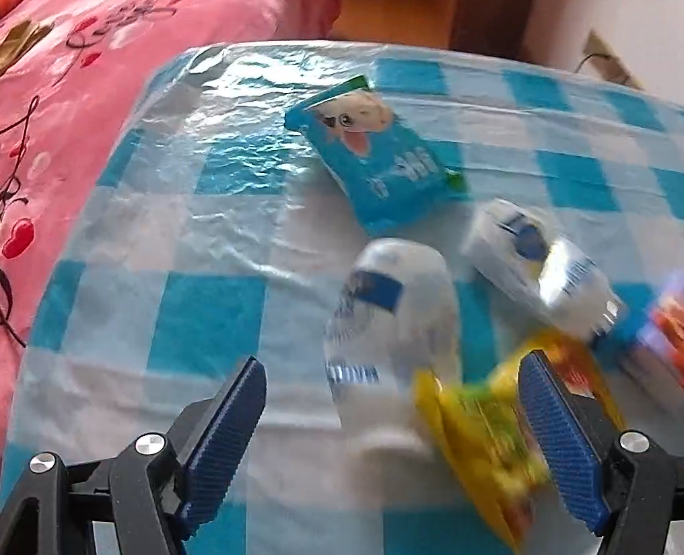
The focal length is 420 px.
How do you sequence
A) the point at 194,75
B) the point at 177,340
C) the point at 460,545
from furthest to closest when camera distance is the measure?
the point at 194,75 > the point at 177,340 > the point at 460,545

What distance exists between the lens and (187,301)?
20.4cm

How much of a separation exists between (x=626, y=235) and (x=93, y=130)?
0.593 m

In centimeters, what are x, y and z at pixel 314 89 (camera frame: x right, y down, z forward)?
(-2.4, -14.5, 29.7)

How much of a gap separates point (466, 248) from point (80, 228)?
0.761 ft

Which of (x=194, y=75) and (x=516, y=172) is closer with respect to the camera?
(x=516, y=172)

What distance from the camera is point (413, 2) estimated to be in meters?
1.708

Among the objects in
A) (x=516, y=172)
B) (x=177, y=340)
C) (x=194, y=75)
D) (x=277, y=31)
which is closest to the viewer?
(x=177, y=340)

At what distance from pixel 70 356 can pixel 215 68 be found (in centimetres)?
26.0

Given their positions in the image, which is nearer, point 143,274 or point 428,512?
point 428,512

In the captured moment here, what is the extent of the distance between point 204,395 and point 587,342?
0.602 ft

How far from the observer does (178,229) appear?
22.8 cm

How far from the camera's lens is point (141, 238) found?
0.223 metres

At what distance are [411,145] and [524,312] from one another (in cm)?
11.3

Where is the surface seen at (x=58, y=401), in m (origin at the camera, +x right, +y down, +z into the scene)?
(-0.149, 0.066, 0.171)

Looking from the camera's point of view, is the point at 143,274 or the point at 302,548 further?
the point at 143,274

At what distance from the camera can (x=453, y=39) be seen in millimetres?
1391

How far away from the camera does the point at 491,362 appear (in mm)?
187

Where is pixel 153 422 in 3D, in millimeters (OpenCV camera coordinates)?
(-89, 68, 171)

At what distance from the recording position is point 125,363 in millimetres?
185

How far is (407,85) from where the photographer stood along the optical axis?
11.91 inches

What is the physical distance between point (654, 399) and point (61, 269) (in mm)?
343

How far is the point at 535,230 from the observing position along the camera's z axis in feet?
0.669
